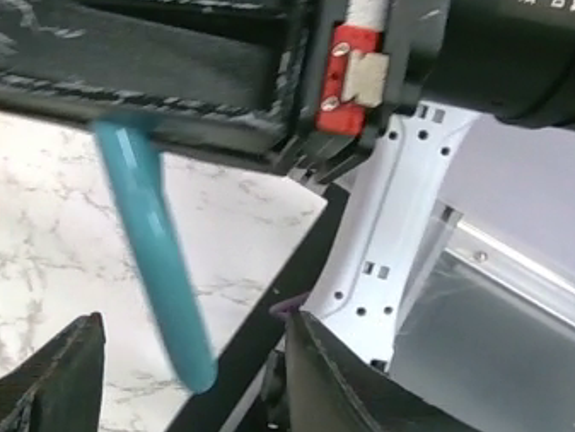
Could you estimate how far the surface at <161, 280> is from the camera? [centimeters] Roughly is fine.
Roughly 15 cm.

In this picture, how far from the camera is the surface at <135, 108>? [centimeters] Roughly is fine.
The surface at <135, 108> sits about 13 cm away.

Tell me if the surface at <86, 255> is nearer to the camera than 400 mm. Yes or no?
no

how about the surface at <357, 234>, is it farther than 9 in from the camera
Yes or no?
yes

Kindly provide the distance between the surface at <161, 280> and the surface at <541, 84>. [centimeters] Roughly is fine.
Looks like 9 cm.

